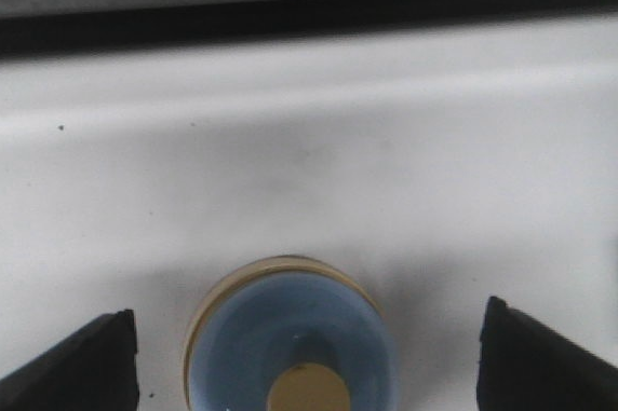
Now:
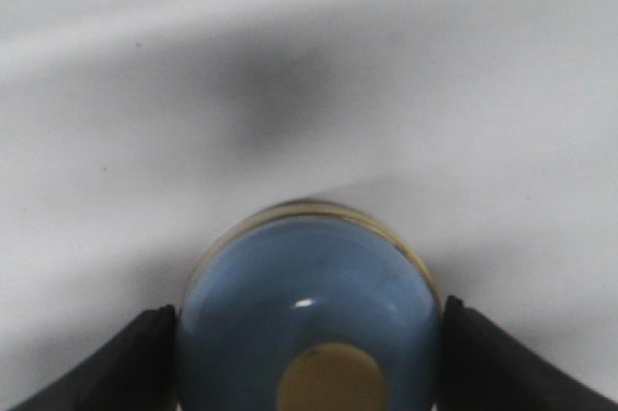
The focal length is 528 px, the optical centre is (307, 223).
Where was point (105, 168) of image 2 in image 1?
[150, 213]
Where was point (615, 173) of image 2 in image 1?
[545, 271]
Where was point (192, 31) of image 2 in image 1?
[234, 120]
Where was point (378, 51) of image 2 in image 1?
[373, 153]
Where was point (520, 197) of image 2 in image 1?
[469, 280]
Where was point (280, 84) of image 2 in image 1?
[294, 167]
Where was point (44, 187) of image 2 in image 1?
[100, 221]
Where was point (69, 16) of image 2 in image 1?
[143, 96]
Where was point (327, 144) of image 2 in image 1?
[325, 217]
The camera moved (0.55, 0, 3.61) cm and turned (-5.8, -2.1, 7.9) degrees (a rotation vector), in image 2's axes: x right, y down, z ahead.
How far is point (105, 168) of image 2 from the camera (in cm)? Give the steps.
In image 1: (150, 213)
Lens distortion: small
Without the rotation = (150, 213) rotated by (5.8, 2.1, -7.9) degrees = (167, 180)
Disparity in x = 167 − 105 = 62 px
Pixels from centre = 167 − 307 = -140 px
Depth = (focal length × move right − pixels from centre × move ahead) ÷ disparity = (528 × 0.55 − (-140) × 3.61) ÷ 62 = (290.4 − (-505.4)) ÷ 62 = 795.8 ÷ 62 = 12.8 cm
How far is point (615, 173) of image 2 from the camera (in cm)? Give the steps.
In image 1: (545, 271)
Lens distortion: small
Without the rotation = (545, 271) rotated by (5.8, 2.1, -7.9) degrees = (569, 183)
Disparity in x = 569 − 615 = -46 px
Pixels from centre = 569 − 307 = 262 px
Depth = (focal length × move right − pixels from centre × move ahead) ÷ disparity = (528 × 0.55 − 262 × 3.61) ÷ (-46) = (290.4 − 945.82) ÷ (-46) = -655.42 ÷ (-46) = 14.2 cm
